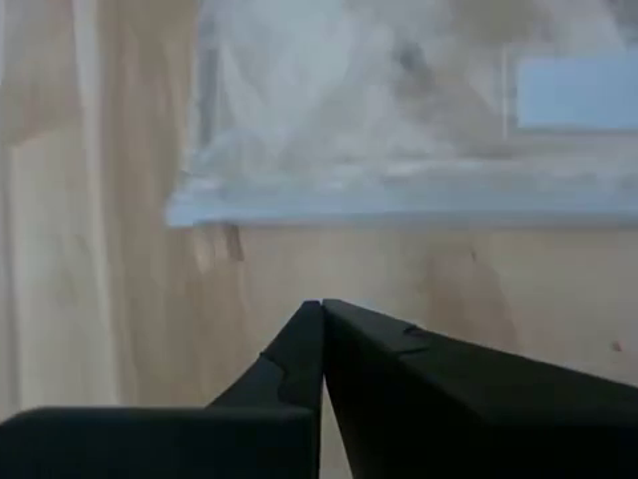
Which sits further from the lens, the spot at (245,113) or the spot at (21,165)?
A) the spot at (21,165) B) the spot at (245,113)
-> A)
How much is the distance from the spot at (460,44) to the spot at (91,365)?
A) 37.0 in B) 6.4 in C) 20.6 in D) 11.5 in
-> B)
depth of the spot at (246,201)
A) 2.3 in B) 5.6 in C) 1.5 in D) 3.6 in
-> B)
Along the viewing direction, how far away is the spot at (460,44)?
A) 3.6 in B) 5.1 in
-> B)
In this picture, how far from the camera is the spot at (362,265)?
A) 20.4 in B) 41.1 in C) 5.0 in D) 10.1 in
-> C)
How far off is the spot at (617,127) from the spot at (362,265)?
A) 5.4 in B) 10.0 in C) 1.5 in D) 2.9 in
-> D)
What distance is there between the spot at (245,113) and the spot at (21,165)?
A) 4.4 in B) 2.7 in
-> A)
